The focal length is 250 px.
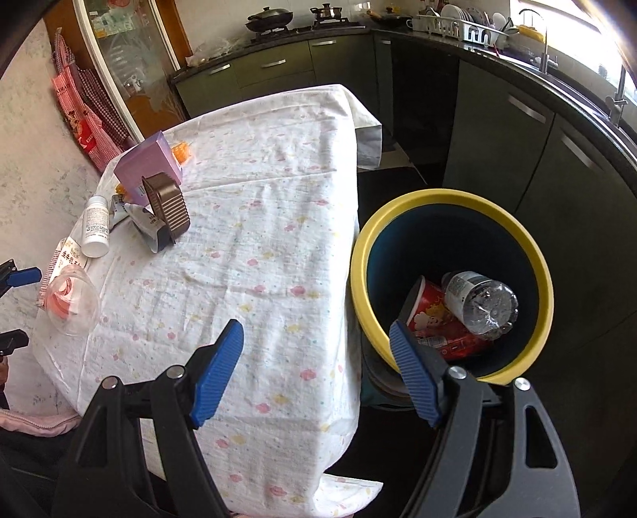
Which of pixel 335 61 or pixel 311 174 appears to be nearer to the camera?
pixel 311 174

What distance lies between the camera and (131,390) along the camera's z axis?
0.060 metres

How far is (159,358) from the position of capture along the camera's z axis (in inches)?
6.35

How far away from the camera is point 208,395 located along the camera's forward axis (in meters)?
0.069

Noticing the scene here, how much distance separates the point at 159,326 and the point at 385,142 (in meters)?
1.578

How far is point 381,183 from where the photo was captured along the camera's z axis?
1.193m

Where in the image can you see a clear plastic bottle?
(480, 301)

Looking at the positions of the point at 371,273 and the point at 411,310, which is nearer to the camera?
the point at 371,273

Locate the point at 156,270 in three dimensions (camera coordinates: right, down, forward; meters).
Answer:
(-0.164, 0.009, 0.214)

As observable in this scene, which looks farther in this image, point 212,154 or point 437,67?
point 437,67

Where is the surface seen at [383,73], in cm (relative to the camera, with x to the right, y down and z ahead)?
(39.8, -109.6, 107.7)

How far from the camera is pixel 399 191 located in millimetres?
1138

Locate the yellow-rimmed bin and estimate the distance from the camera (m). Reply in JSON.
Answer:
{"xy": [458, 199], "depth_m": 0.258}

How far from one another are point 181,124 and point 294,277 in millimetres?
454

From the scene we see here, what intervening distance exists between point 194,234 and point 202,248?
0.087 feet

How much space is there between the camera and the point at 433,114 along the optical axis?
0.775m

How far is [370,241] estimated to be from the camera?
24.8 centimetres

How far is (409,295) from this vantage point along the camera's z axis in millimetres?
340

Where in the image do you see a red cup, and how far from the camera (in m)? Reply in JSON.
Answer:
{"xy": [428, 315], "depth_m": 0.307}

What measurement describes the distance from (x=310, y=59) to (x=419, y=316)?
149.2 centimetres
